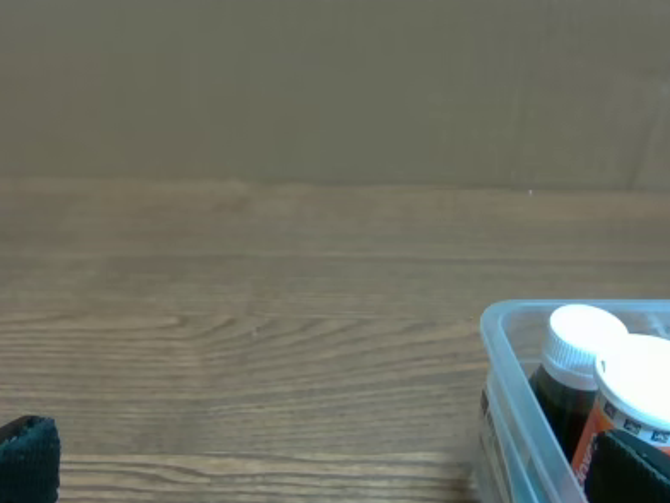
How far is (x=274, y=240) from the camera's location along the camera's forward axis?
50.1cm

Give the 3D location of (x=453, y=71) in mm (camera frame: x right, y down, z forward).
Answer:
(119, -181, 560)

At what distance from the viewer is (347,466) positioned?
0.966ft

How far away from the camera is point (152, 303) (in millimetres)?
409

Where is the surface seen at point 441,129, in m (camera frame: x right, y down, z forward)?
(0.113, -0.129, 0.591)

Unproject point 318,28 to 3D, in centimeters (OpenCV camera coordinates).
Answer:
(-1.6, -21.4, 53.2)

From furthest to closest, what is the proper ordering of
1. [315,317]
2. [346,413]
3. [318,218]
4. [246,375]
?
[318,218] → [315,317] → [246,375] → [346,413]

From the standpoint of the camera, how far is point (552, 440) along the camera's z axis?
0.19 meters

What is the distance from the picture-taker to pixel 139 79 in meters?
0.55

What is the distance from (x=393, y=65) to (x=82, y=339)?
15.05 inches

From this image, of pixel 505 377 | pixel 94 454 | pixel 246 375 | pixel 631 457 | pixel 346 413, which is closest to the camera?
pixel 631 457

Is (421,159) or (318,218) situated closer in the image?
(318,218)

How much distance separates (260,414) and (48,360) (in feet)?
0.48

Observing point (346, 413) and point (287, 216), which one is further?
point (287, 216)

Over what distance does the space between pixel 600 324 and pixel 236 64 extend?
437 millimetres

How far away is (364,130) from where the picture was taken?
58.7 cm

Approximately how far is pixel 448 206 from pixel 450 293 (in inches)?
6.42

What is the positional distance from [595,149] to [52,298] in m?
0.56

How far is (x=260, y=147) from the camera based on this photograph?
589mm

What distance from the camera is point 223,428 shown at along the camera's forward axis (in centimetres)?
31.1

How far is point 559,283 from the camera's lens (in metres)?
0.46

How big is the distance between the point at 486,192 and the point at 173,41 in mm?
361

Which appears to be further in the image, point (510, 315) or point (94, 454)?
point (94, 454)
